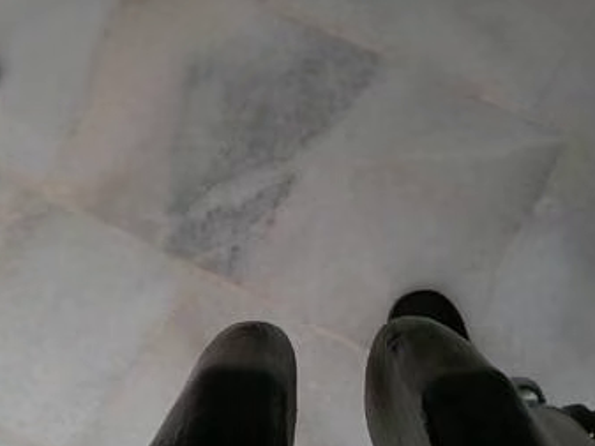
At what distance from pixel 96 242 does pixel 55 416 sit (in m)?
0.183

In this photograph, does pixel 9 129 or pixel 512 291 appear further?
pixel 9 129

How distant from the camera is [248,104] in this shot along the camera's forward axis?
27.80 inches

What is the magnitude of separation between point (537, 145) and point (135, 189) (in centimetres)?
38.7

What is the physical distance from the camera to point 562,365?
639 mm

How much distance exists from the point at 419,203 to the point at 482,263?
0.265ft

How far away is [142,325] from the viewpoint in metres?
0.697

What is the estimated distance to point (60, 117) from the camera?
2.402 ft

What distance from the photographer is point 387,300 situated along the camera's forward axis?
26.27 inches

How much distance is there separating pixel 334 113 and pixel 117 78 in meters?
0.223

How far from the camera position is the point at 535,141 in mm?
667

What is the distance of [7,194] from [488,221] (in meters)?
0.481

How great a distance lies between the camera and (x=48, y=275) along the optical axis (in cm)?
71.6

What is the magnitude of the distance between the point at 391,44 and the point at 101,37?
291mm

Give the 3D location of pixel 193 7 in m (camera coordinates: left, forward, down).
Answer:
(0.104, 0.725, -0.212)

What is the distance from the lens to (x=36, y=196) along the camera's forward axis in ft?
2.387

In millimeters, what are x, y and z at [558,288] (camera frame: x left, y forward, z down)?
(-237, 648, 60)

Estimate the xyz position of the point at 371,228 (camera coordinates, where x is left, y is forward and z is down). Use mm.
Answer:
(-69, 677, 6)

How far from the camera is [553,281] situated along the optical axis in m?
0.650
